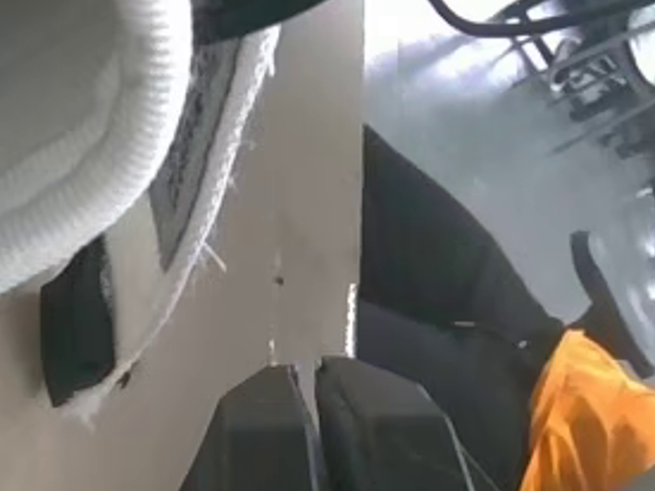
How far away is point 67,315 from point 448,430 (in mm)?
70

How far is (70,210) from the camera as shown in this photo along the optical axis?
0.248 feet

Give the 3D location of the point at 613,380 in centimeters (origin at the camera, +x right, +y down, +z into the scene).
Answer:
(32.1, 15.4, 108.9)

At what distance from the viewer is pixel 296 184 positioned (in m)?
0.229

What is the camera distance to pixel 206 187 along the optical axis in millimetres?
107

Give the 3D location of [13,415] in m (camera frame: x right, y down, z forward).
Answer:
(-0.043, 0.023, 0.124)

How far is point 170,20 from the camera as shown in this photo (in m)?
0.070

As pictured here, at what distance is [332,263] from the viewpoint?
0.234 meters

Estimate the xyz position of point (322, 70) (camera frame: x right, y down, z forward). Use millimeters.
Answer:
(-2, -46, 262)

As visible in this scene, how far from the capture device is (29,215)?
0.077m

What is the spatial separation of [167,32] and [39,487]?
0.077 m

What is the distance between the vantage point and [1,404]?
123mm

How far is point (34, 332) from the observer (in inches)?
5.25

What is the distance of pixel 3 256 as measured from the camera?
0.079 m

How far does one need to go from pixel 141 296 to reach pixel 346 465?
5.8 centimetres
